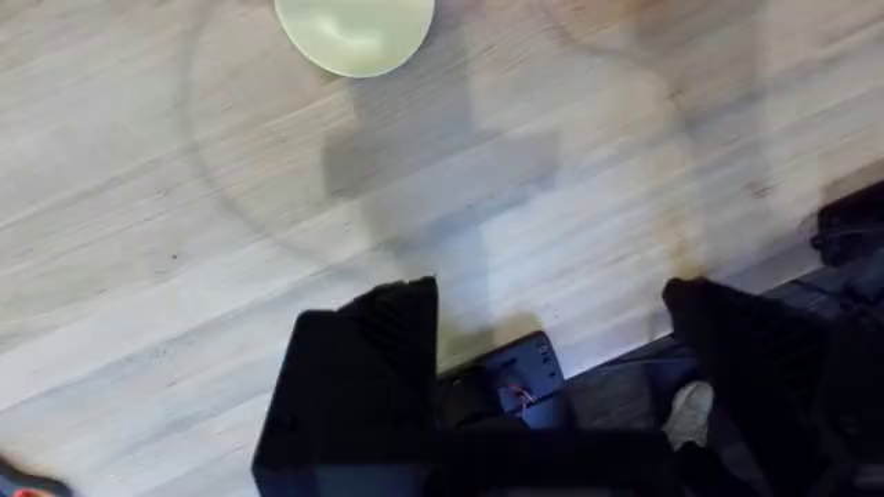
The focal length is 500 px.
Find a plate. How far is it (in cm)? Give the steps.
Pixel: (357, 32)
Edge pixels: (289, 39), (424, 39)
Apparent span = 424 - 289 = 135 px
Actual span ≈ 10.0 cm
Depth = focal length * actual span / apparent span = 500 * 10.0 / 135 = 37.0 cm
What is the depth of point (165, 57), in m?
0.365
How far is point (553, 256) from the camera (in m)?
0.474
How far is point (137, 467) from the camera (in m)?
0.489
